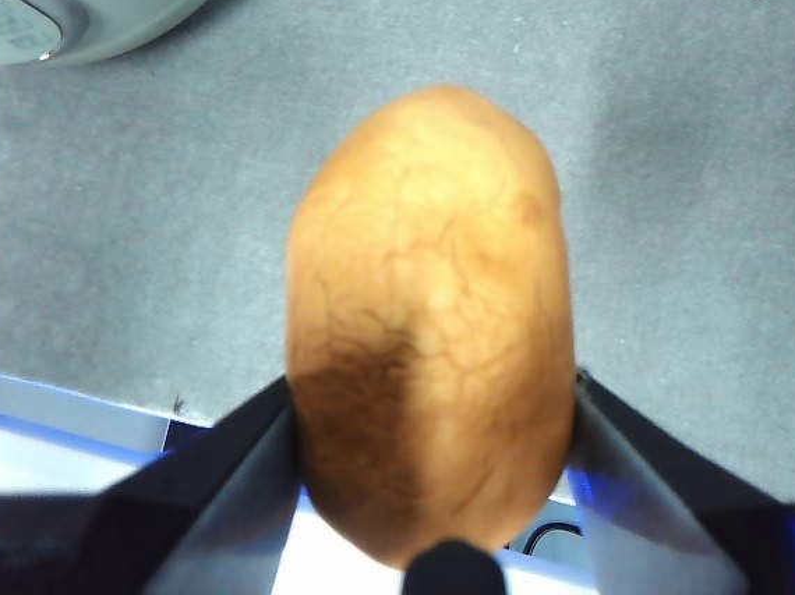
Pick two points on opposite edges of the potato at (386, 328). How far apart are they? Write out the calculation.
Physical size ≈ 4.8 cm
Edge pixels: (286, 335), (570, 316)
Apparent size = √((570 - 286)² + (335 - 316)²) = 285 px
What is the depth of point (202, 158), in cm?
33.4
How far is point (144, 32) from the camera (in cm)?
30.6
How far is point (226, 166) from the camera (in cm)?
33.2
